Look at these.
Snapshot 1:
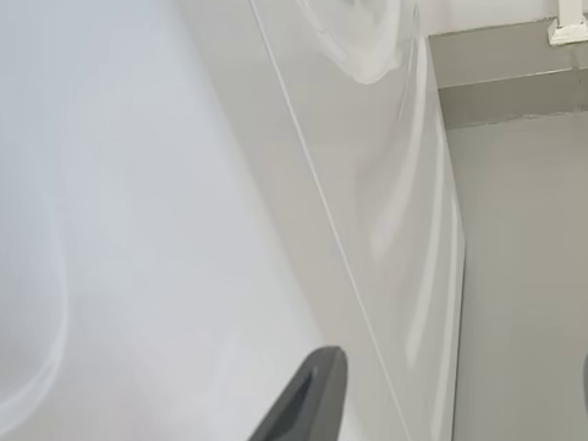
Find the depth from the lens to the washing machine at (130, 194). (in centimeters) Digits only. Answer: 21.1
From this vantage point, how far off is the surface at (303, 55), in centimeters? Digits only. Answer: 24.7
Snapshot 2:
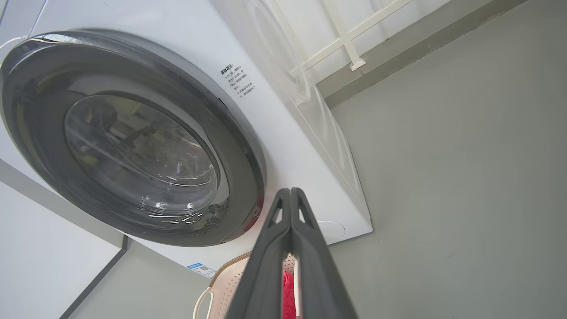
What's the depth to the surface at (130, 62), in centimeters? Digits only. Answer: 25.5
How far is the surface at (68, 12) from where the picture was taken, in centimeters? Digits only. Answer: 25.6
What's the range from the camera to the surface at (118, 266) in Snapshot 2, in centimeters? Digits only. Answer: 134.8
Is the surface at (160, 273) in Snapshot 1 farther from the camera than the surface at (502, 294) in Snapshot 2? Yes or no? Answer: no
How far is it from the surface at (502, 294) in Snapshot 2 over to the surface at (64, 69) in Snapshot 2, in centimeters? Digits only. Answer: 70.3
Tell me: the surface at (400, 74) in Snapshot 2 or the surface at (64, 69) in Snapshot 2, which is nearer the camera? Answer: surface at (64, 69) in Snapshot 2
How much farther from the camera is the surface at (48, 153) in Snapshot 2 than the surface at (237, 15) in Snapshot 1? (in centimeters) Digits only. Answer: 17.7
